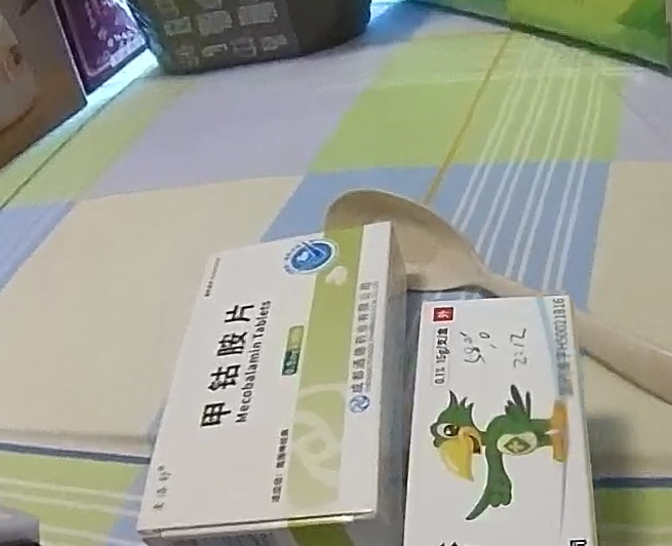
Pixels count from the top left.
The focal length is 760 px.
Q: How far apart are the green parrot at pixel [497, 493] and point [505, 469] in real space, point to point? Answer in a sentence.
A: The distance separating the green parrot at pixel [497, 493] and point [505, 469] is roughly 0.2 inches.
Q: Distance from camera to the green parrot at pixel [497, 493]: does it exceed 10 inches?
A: No
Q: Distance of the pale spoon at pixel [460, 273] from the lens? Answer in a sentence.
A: The depth of the pale spoon at pixel [460, 273] is 10.7 inches.
